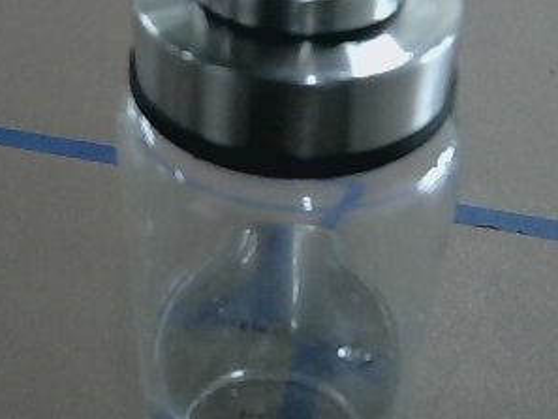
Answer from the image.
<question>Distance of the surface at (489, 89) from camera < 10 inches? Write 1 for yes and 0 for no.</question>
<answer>0</answer>
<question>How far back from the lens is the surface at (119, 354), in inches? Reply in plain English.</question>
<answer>The camera is 11.0 inches from the surface at (119, 354).</answer>
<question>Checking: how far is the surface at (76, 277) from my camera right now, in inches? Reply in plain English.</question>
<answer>The surface at (76, 277) sits about 11.8 inches away.</answer>
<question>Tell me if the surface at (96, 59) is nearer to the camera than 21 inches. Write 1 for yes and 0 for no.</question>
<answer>1</answer>
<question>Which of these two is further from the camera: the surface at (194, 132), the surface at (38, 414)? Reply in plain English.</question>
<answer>It's the surface at (38, 414).</answer>
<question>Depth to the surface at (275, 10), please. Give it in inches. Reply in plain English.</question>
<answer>Estimated at 4.6 inches.</answer>
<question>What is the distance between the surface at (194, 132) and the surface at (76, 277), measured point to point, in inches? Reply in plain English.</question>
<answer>Close to 7.4 inches.</answer>
